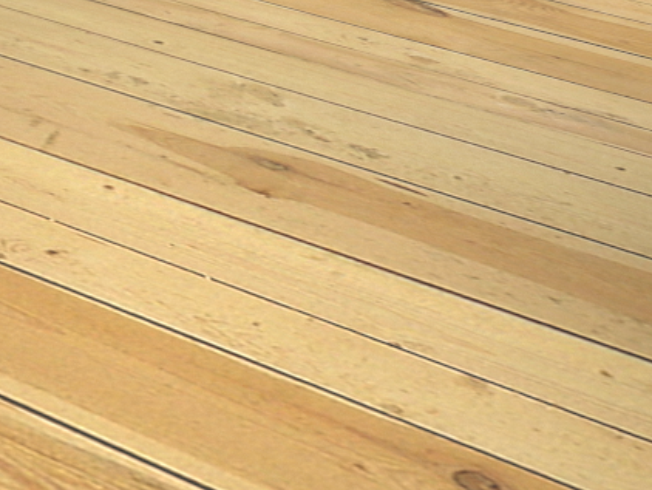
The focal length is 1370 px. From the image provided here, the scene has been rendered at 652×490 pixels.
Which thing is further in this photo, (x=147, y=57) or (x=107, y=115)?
(x=147, y=57)

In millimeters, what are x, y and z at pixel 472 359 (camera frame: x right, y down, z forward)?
(90, 72, 874)

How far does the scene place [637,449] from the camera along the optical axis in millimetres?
810

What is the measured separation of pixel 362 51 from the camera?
1.42m

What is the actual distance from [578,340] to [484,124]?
395 mm

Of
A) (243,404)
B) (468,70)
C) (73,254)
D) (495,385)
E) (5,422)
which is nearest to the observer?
(5,422)

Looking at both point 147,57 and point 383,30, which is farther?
point 383,30

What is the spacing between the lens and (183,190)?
104 centimetres

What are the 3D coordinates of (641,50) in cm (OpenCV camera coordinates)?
(34, -21, 157)

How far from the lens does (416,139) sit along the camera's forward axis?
3.98 ft

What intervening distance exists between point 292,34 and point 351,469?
2.57ft

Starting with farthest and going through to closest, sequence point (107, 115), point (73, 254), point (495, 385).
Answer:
point (107, 115) > point (73, 254) > point (495, 385)

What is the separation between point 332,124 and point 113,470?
572 millimetres

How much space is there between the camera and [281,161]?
1.13 metres

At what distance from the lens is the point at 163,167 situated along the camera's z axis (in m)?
1.08

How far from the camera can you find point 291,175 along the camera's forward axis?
110cm

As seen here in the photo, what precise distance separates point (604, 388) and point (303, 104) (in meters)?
0.49

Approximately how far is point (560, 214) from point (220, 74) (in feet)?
1.20

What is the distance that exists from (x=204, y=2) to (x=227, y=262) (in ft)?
2.09

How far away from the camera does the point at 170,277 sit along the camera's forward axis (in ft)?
2.99

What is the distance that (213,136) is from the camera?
3.78 ft

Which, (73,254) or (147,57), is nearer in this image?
(73,254)

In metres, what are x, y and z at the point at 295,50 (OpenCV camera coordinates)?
(-0.03, -0.20, 1.40)
